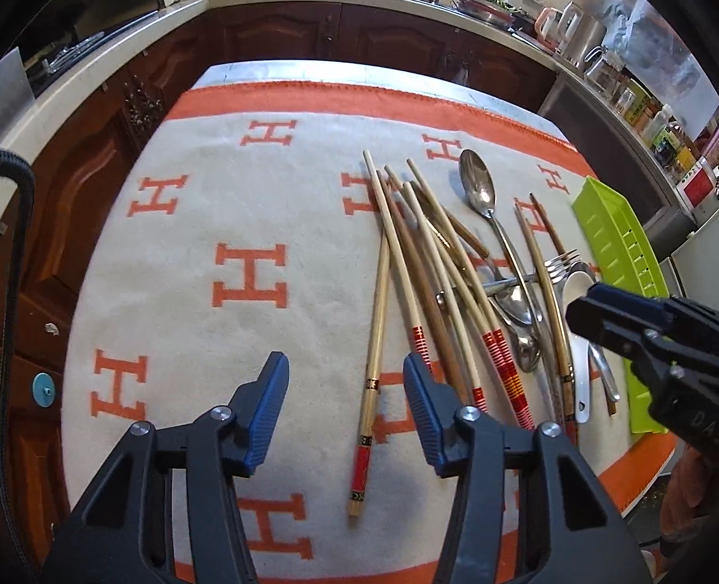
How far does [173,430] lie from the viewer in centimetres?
6.8

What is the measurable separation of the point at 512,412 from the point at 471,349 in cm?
5.4

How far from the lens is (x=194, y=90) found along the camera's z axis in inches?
9.87

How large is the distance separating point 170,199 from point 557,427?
260mm

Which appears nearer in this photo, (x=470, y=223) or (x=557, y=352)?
(x=557, y=352)

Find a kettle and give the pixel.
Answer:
(582, 31)

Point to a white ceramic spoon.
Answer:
(579, 343)

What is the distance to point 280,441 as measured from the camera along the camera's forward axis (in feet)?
0.422

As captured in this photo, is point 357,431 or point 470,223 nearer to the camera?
point 357,431

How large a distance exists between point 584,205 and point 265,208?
1.131ft

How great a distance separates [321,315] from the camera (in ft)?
0.532

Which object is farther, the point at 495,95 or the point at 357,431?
the point at 495,95

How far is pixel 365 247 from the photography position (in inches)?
7.38

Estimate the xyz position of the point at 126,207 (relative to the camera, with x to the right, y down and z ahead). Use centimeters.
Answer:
(-18.8, -6.7, 16.7)

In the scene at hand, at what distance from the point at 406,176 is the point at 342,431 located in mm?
199

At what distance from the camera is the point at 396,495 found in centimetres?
12.5

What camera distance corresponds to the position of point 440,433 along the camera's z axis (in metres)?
0.074

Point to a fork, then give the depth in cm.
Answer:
(559,264), 21.7 cm

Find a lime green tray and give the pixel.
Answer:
(619, 277)

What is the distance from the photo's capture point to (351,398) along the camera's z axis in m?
0.146

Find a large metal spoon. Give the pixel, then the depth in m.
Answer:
(479, 184), 0.219 m

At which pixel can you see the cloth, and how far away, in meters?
[191, 291], 0.152 meters

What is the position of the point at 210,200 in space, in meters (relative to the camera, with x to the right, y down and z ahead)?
(-0.109, -0.066, 0.182)
